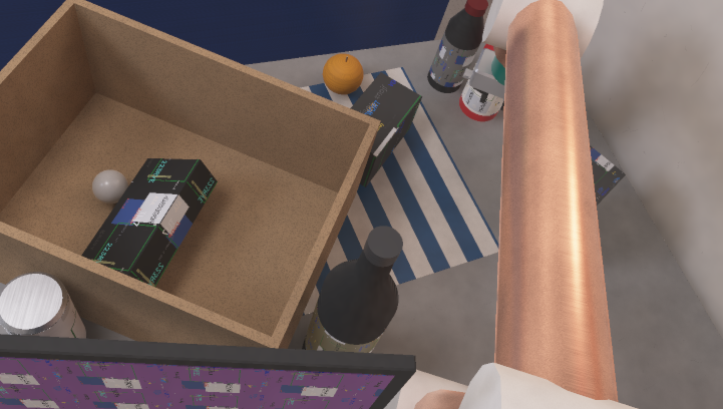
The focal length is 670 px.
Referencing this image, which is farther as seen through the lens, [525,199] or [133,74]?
[133,74]

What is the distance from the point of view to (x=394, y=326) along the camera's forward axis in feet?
2.772

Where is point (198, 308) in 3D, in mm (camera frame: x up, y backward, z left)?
(-98, -634, 154)

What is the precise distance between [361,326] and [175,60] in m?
0.409

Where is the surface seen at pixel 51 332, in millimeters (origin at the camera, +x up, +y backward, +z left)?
(-126, -662, 306)

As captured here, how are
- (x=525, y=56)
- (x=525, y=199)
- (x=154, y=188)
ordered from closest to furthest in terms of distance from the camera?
(x=525, y=199) < (x=525, y=56) < (x=154, y=188)

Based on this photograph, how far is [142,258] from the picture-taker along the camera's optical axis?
29.19 inches

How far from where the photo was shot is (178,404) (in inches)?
14.91

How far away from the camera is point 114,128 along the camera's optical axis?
35.82 inches

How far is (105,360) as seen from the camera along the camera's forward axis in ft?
1.014

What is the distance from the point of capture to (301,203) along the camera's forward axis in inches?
35.59

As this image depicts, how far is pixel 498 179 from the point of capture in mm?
989

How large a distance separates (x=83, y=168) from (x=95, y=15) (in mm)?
199

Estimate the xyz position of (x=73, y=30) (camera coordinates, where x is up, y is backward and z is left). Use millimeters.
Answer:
(212, -815, 351)

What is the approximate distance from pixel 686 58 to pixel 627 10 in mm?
129

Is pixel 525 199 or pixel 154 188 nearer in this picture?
pixel 525 199

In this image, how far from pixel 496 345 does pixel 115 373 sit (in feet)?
0.746

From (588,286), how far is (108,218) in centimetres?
58.6

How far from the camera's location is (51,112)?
842mm

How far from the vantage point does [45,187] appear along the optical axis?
0.848 meters

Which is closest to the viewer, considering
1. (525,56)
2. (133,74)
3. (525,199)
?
(525,199)

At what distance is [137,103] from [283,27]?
1.740 ft
